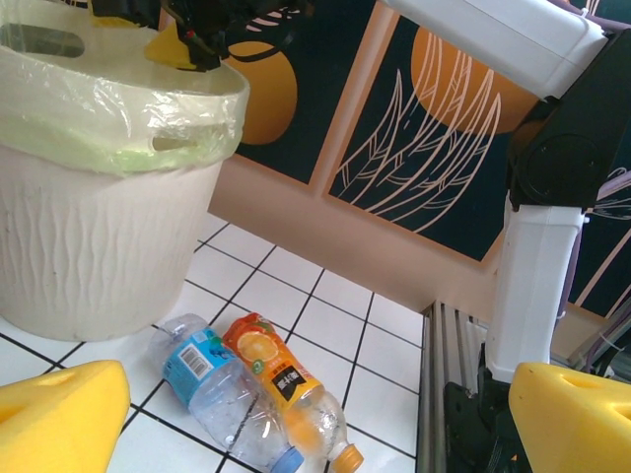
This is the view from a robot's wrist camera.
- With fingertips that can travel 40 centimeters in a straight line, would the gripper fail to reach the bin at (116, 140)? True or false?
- false
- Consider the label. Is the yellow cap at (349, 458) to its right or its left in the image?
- right
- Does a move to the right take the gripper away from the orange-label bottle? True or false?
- true
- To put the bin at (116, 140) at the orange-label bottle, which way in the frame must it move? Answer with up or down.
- down
